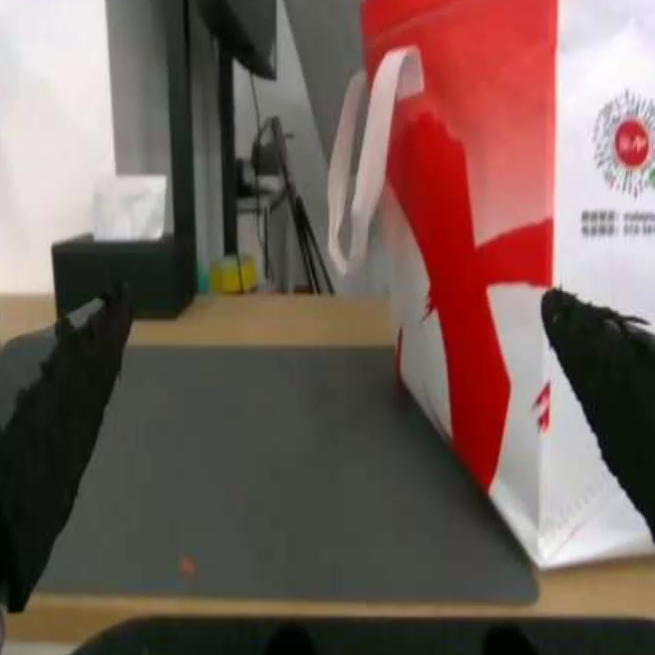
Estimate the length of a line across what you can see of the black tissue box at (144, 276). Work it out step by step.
Real size ≈ 22.7 cm
Edge pixels: (54, 276), (195, 277)
Size in pixels = √((195 - 54)² + (277 - 276)²) = 141 px
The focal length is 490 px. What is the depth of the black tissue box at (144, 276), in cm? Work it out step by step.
Depth = focal length × real size / size in pixels = 490 × 22.7 / 141 = 78.9 cm
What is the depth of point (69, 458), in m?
0.087
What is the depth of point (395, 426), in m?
0.456
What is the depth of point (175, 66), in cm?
98.9
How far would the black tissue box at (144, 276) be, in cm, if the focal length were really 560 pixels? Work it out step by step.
Depth = focal length × real size / size in pixels = 560 × 22.7 / 141 = 90.2 cm
